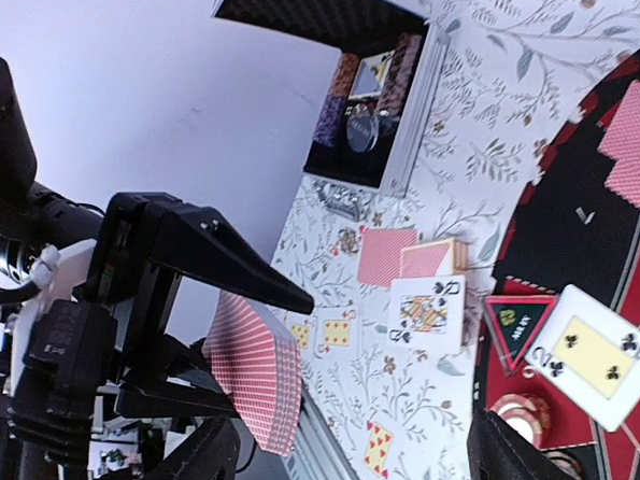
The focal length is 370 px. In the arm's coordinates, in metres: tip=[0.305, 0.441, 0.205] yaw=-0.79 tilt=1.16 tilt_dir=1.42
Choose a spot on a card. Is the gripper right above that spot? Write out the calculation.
Card: pixel (598, 357)
Where the gripper would land: (582, 385)
Gap right in the picture ~ 0.015 m
Gap up in the picture ~ 0.016 m
Picture right, in the arm's axes = (cos(yaw), sin(yaw)) = (cos(-0.79), sin(-0.79)) = (0.704, -0.710)
Picture up, in the arm's axes = (-sin(yaw), cos(yaw)) = (0.710, 0.704)
Move = gap right * picture right + gap up * picture up = 0.015 * (0.704, -0.710) + 0.016 * (0.710, 0.704) = (0.022, 0.001) m
Goal = tip + move = (0.305, 0.441) + (0.022, 0.001) = (0.327, 0.442) m
Length of the move = sqrt(0.022**2 + 0.001**2) = 0.022 m
Lined up (within 0.02 m)? 0.022 >= 0.02, so no
